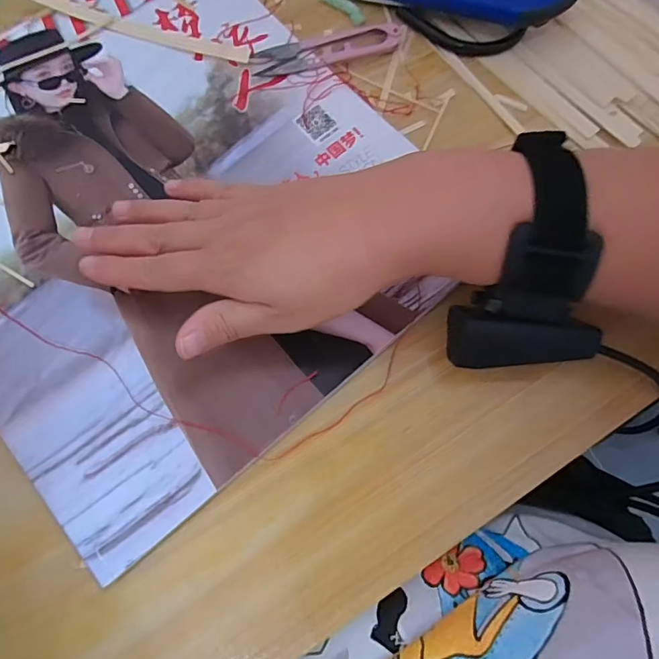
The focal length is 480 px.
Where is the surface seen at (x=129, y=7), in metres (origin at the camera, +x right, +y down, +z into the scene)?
(-0.138, -0.221, 0.327)

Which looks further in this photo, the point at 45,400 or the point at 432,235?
the point at 45,400

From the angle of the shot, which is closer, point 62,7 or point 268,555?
point 268,555

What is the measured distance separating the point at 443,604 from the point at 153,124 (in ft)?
1.079

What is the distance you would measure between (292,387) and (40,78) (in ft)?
0.866

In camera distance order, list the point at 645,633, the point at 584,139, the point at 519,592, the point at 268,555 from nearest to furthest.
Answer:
1. the point at 645,633
2. the point at 519,592
3. the point at 268,555
4. the point at 584,139

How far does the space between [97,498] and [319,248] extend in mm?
169

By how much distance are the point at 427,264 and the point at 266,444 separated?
0.126 metres

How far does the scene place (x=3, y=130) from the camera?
30.1 centimetres

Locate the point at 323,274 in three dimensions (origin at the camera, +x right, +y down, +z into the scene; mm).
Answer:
(-3, -25, 214)

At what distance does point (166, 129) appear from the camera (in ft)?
1.000

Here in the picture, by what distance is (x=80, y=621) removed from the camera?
235 millimetres

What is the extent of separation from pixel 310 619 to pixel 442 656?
69 millimetres

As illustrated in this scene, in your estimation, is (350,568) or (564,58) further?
(564,58)

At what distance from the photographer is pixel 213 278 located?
0.232 meters

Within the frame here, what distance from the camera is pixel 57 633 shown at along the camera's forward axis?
0.234 m

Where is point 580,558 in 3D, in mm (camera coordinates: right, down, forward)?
(111, 101, 210)

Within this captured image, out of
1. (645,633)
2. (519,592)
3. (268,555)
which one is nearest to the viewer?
(645,633)

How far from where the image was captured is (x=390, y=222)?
207 mm

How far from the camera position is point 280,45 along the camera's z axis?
12.57 inches

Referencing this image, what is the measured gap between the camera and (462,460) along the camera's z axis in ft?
0.841

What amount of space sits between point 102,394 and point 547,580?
0.772 feet

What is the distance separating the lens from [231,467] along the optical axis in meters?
0.250
